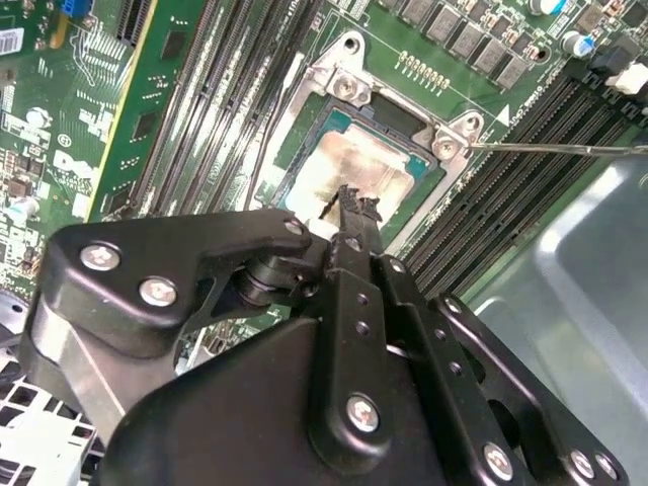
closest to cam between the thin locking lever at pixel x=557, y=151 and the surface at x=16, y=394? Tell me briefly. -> Going with the thin locking lever at pixel x=557, y=151.
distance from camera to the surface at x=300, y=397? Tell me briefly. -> Estimated at 6.8 centimetres.
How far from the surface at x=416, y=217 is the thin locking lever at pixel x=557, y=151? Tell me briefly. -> Roughly 6.1 centimetres in a straight line.
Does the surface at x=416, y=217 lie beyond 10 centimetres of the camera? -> yes
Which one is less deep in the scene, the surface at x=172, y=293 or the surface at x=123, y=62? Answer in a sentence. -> The nearer one is the surface at x=172, y=293.
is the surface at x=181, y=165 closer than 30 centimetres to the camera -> yes
